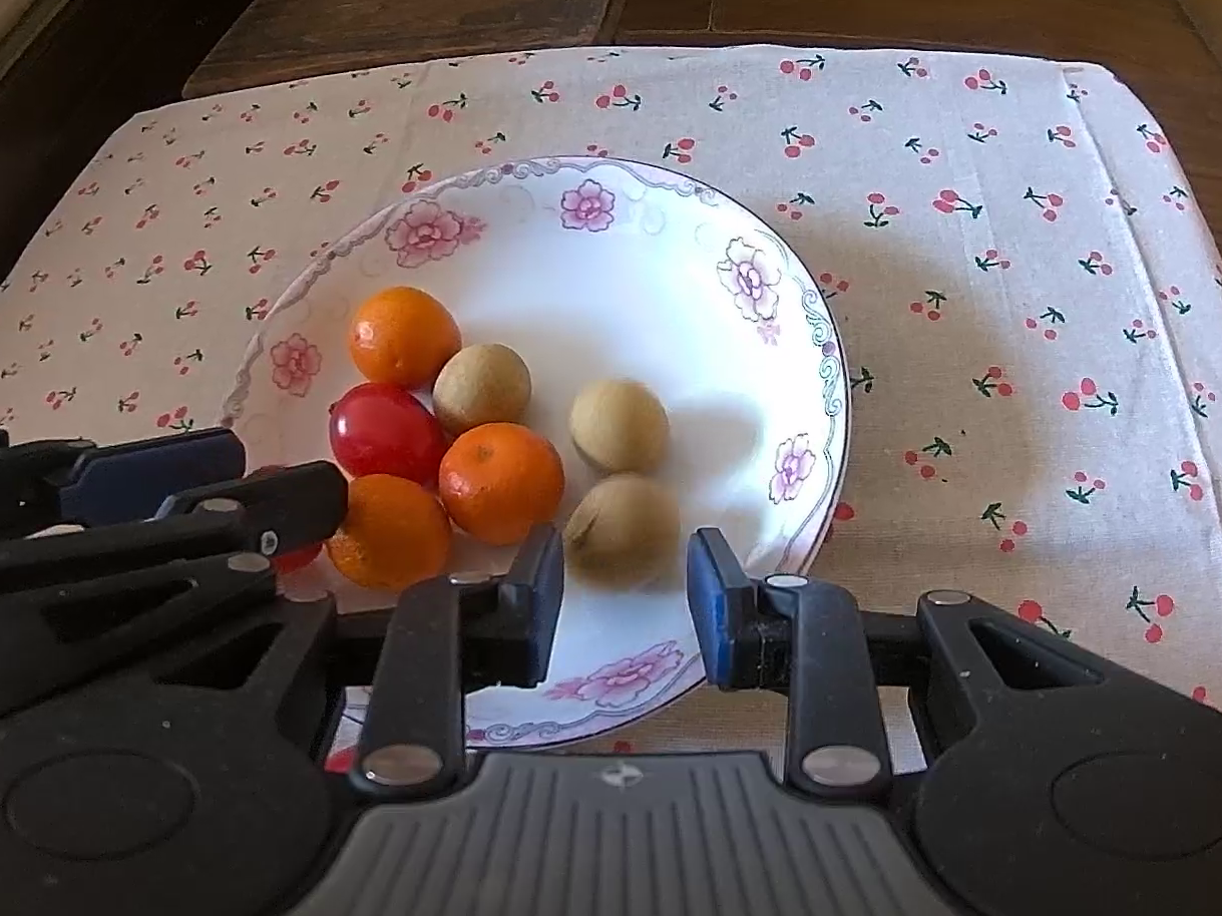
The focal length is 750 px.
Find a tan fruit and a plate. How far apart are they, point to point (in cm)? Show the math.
Tan fruit: pixel (622, 527), depth ≈ 18.4 cm
Plate: pixel (825, 317), depth ≈ 19.6 cm
Difference across the image ≈ 7.7 cm
Depth difference = 19.6 − 18.4 = 1.2 cm
Distance = √(difference across the image² + depth difference²) = √(7.7² + 1.2²) = 7.8 cm
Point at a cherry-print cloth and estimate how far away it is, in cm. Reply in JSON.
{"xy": [1066, 277], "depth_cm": 22.8}
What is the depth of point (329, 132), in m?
0.344
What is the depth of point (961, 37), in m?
0.700
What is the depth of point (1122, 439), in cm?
19.4
